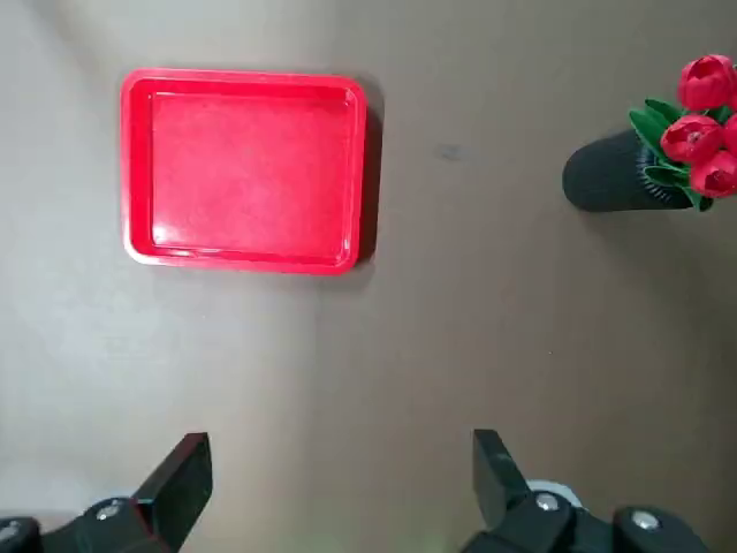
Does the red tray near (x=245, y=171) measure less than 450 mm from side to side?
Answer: yes
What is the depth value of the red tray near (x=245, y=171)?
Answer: 631 mm
